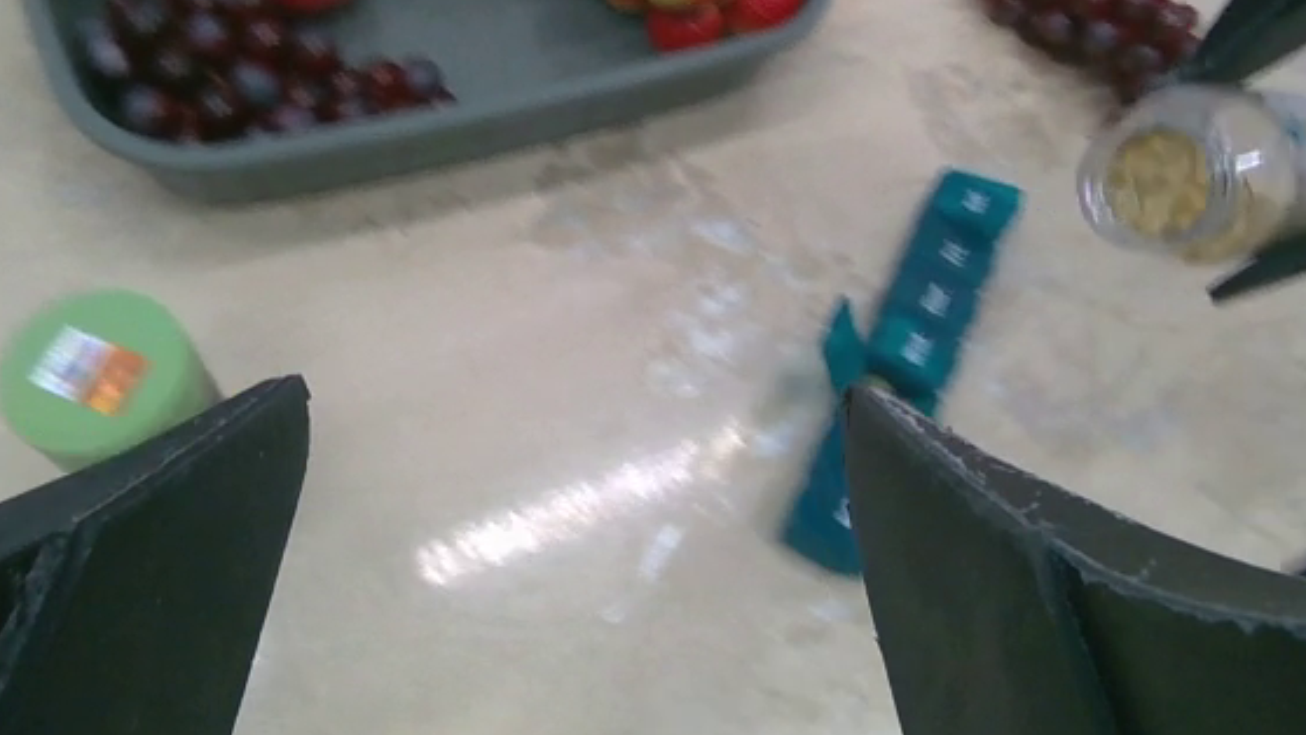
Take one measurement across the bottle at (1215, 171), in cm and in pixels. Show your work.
Real size ≈ 4.8 cm
Edges: (1215, 87), (1215, 263)
Size in pixels = 263 − 87 = 176 px
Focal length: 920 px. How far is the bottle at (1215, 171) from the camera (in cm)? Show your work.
Distance = focal length × real size / size in pixels = 920 × 4.8 / 176 = 25.1 cm
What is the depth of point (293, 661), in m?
0.319
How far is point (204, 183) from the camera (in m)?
0.366
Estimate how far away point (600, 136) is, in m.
0.448
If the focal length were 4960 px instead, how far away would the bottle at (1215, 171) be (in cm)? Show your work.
Distance = focal length × real size / size in pixels = 4960 × 4.8 / 176 = 135.3 cm
